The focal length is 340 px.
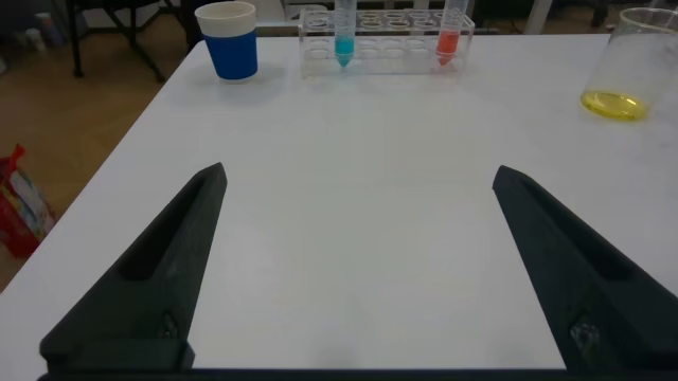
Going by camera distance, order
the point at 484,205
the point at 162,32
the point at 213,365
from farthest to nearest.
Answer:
the point at 162,32, the point at 484,205, the point at 213,365

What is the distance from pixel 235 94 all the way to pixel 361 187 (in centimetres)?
24.5

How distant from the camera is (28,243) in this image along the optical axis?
108.7cm

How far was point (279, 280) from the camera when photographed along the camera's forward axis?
0.25 meters

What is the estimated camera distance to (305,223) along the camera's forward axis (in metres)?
0.29

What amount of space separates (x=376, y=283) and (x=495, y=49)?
0.51 metres

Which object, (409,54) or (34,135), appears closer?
(409,54)

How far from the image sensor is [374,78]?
19.52 inches

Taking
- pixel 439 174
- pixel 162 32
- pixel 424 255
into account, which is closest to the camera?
pixel 424 255

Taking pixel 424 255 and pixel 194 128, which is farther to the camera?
pixel 194 128

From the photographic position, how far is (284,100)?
0.45 meters

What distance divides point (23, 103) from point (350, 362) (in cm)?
252.8

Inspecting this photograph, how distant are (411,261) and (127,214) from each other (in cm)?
25.0

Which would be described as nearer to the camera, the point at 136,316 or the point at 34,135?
the point at 136,316

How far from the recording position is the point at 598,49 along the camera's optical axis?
0.58 metres

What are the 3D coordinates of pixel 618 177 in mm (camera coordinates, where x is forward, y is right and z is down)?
(337, 284, -12)

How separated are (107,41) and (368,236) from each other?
3148mm

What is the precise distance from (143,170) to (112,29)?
3224 millimetres

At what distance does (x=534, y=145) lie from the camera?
0.38m

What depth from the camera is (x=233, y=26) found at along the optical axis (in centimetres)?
43.0

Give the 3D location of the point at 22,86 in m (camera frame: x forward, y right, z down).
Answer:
(2.075, -1.901, -0.633)

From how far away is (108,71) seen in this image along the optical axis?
221.9 centimetres

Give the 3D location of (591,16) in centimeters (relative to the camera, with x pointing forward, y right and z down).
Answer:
(292.4, 222.9, -149.7)
